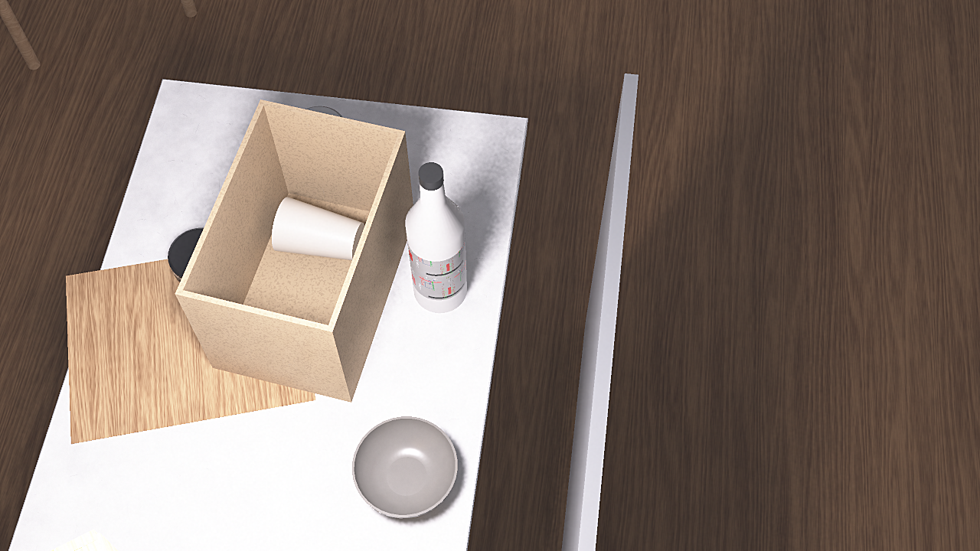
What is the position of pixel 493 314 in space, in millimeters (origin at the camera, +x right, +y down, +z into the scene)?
(5, 55, 1672)

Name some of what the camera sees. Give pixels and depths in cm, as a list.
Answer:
- cup [315,231]: 165.2 cm

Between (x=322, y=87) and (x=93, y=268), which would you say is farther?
(x=322, y=87)

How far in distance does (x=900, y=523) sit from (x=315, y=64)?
1.61 metres

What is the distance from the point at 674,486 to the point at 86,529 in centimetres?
115.8

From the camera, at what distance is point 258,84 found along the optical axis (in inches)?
107.98

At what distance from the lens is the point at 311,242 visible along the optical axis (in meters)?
1.66

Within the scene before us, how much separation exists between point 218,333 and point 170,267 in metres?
0.21

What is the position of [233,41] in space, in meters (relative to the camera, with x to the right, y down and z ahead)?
(-0.602, -0.550, 2.802)

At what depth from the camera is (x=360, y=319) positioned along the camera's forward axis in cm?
155.0

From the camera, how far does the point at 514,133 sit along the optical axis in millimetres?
1819

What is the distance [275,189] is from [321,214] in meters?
0.09

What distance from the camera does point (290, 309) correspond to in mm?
1672

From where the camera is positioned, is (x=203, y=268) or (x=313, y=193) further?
(x=313, y=193)

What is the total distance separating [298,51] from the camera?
2.79 m

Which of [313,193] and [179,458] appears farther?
[313,193]

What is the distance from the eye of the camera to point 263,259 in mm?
1711

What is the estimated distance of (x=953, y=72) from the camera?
9.045 ft
